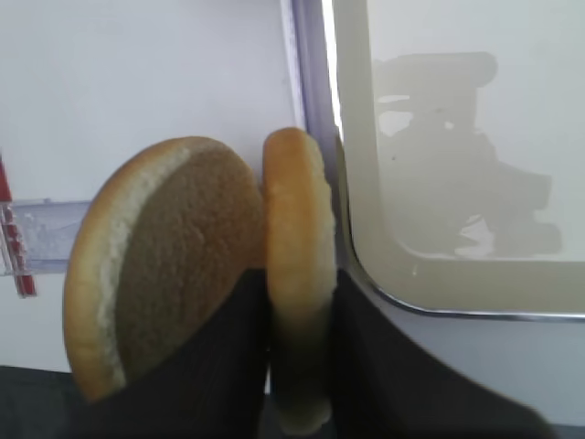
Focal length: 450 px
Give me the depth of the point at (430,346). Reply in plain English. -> 18.8cm.
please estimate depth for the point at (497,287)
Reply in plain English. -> It's about 16.0cm away.
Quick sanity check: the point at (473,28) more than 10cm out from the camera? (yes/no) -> Yes.
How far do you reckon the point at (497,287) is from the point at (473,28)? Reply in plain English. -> approx 9.0cm
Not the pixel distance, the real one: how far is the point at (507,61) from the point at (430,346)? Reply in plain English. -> My estimate is 11.5cm.
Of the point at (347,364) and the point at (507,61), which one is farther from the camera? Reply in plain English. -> The point at (507,61) is deeper.
